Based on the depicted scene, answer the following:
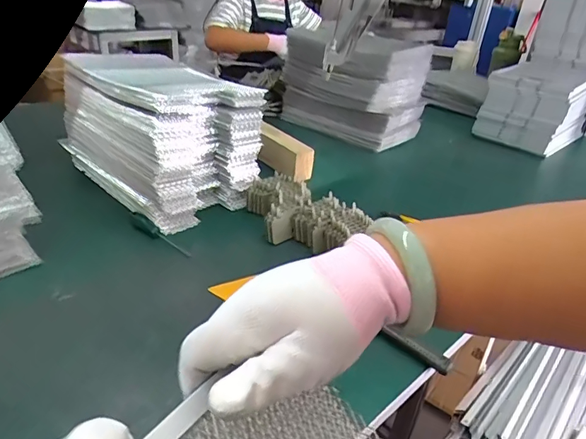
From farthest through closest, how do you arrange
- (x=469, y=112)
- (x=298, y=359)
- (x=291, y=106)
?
(x=469, y=112)
(x=291, y=106)
(x=298, y=359)

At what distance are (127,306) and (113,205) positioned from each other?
0.259 metres

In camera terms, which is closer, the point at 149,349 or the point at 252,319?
the point at 252,319

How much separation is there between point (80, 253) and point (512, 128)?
3.409 feet

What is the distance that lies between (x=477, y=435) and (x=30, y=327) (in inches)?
23.19

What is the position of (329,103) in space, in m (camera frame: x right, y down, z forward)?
(0.095, -0.300, 1.155)

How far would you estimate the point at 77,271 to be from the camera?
611 millimetres

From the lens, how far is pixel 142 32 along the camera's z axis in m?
2.365

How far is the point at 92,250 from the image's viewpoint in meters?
0.639

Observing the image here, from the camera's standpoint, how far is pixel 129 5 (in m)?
2.237

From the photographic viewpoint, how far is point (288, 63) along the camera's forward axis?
122.9cm

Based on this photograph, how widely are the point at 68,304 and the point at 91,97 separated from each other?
0.368 metres

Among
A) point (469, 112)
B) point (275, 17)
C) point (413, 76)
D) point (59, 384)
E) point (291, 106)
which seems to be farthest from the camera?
point (275, 17)

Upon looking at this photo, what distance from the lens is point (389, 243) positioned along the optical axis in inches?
10.05

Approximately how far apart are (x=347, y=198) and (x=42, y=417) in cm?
99.7

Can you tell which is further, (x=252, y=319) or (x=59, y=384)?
(x=59, y=384)

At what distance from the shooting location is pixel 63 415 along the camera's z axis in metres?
0.444

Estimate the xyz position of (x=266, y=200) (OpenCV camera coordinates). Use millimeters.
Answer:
(-45, -32, 766)

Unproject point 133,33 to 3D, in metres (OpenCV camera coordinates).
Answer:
(-0.834, -0.972, 2.334)

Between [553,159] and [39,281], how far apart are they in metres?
1.205

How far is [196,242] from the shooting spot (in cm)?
68.4

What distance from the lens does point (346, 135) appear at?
1151 mm
